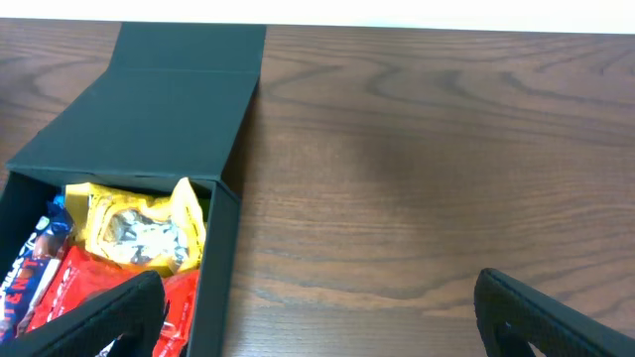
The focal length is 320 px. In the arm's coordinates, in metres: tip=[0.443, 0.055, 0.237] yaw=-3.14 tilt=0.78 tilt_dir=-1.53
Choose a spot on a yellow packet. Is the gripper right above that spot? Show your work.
Yellow packet: pixel (142, 231)
Where the gripper would land: (323, 294)
Offset right in the picture ≈ -0.166 m
Offset up in the picture ≈ 0.053 m
Picture right, in the arm's axes = (cos(yaw), sin(yaw)) = (cos(-3.14), sin(-3.14)) = (-1.000, -0.002)
Picture up, in the arm's axes = (-sin(yaw), cos(yaw)) = (0.002, -1.000)
Move = offset right · picture right + offset up · picture up = -0.166 · (-1.000, -0.002) + 0.053 · (0.002, -1.000) = (0.166, -0.053) m
Target = tip + move = (0.443, 0.055) + (0.166, -0.053) = (0.609, 0.002) m
Distance to move = √(0.166² + (-0.053)²) = 0.174 m
Lined up (within 0.02 m)? 0.174 ≥ 0.02, so no
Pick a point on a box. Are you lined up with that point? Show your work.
Box: pixel (144, 133)
Where the gripper would land: (323, 294)
Offset right in the picture ≈ -0.178 m
Offset up in the picture ≈ 0.151 m
Picture right, in the arm's axes = (cos(yaw), sin(yaw)) = (cos(-3.14), sin(-3.14)) = (-1.000, -0.002)
Picture up, in the arm's axes = (-sin(yaw), cos(yaw)) = (0.002, -1.000)
Move = offset right · picture right + offset up · picture up = -0.178 · (-1.000, -0.002) + 0.151 · (0.002, -1.000) = (0.178, -0.151) m
Target = tip + move = (0.443, 0.055) + (0.178, -0.151) = (0.621, -0.096) m
Distance to move = √(0.178² + (-0.151)²) = 0.233 m
Lined up (within 0.02 m)? 0.233 ≥ 0.02, so no
